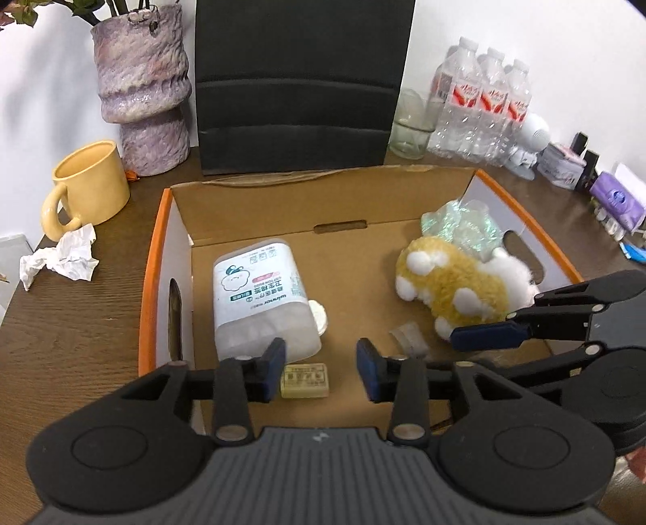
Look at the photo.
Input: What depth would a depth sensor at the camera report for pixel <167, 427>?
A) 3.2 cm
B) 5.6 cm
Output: B)
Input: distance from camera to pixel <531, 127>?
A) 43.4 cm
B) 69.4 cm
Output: A)
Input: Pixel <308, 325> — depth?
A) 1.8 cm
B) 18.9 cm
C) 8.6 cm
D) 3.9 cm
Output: B)
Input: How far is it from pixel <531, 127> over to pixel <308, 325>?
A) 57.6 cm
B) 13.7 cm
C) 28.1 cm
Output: A)
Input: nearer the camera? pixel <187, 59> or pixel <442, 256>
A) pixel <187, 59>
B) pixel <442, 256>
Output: B)
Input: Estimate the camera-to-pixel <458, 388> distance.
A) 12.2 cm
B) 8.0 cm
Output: B)
